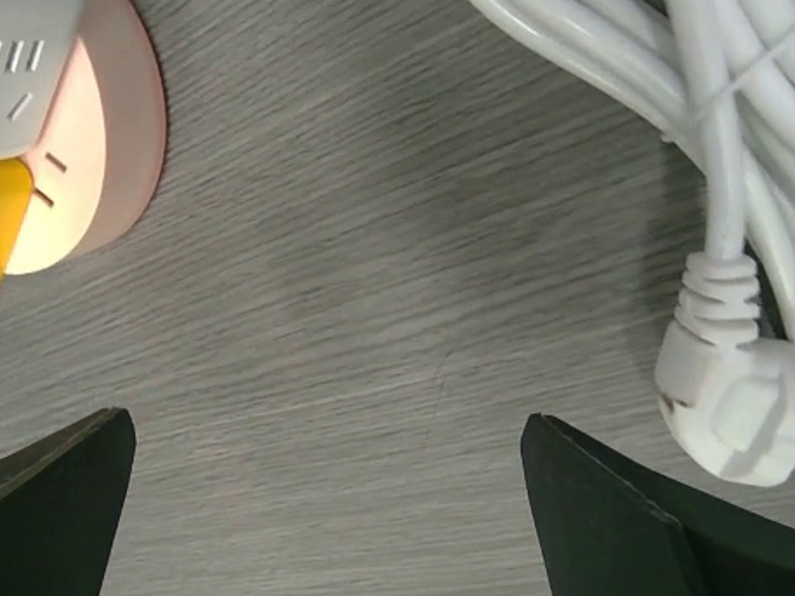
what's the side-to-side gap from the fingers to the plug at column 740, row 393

Right by 3.5in

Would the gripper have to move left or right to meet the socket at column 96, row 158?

Left

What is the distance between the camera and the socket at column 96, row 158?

7.3in

